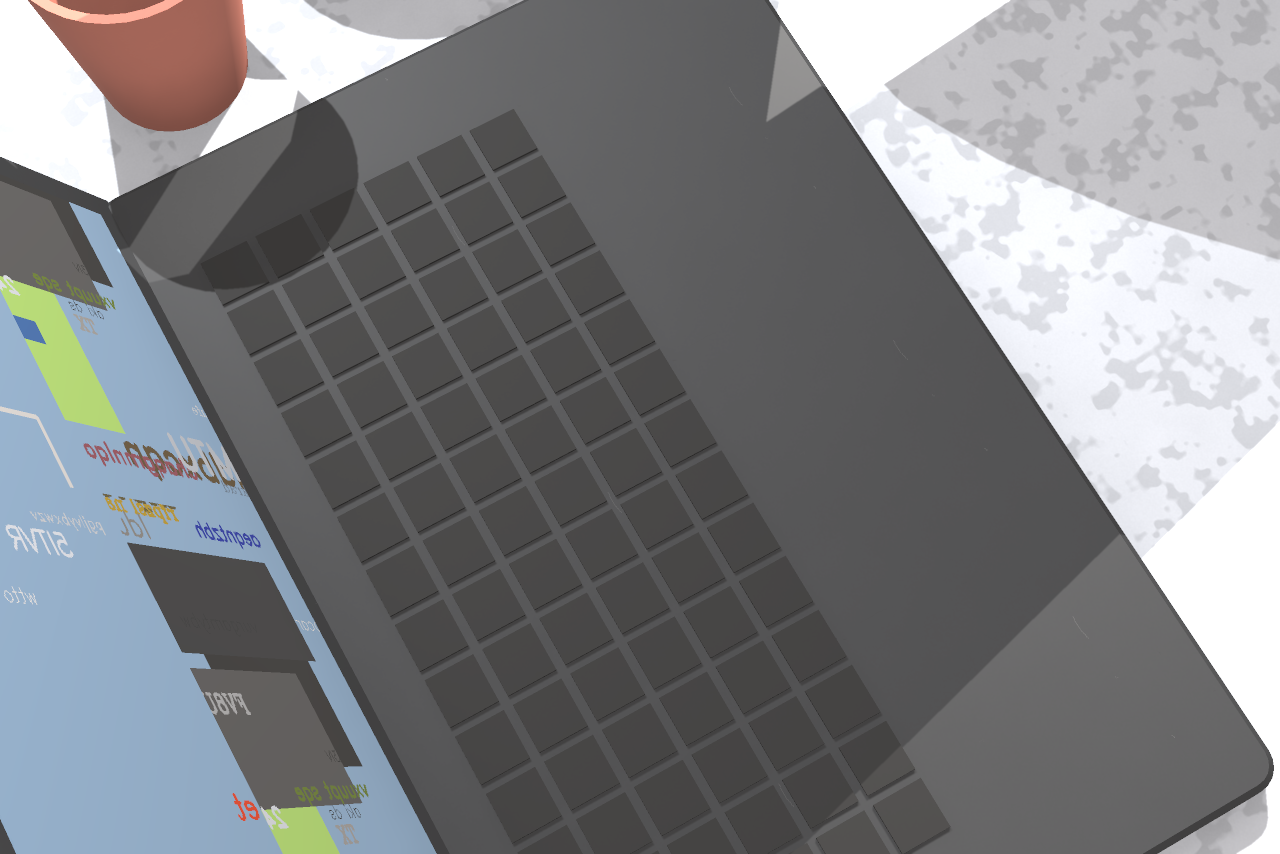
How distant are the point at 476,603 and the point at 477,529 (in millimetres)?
23

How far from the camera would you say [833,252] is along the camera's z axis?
0.665m

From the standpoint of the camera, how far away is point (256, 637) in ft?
1.889

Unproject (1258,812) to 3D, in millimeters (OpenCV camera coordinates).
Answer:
(180, 112, 619)

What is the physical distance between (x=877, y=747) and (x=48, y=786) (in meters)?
0.255

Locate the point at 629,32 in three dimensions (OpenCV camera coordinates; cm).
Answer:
(-0.3, -12.9, 69.2)

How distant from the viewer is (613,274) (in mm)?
661

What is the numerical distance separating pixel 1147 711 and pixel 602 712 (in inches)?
6.24

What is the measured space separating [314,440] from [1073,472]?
23.0 cm

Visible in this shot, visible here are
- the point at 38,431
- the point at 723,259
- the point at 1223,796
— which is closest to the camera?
the point at 38,431

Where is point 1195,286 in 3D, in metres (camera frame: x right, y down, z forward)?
(0.177, -0.045, 0.675)

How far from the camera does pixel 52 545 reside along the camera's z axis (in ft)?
1.670

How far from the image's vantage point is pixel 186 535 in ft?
1.889

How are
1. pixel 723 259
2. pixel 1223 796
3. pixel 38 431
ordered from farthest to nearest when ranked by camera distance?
pixel 723 259, pixel 1223 796, pixel 38 431

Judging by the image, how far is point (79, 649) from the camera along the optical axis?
491 millimetres

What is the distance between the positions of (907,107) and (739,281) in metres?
0.089

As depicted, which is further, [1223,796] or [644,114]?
[644,114]

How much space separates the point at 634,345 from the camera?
2.144 feet

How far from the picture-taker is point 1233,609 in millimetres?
639

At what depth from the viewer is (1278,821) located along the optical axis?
2.027 feet

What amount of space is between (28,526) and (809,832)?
0.237 meters

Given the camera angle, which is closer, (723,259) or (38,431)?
(38,431)

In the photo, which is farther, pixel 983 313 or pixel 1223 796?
pixel 983 313
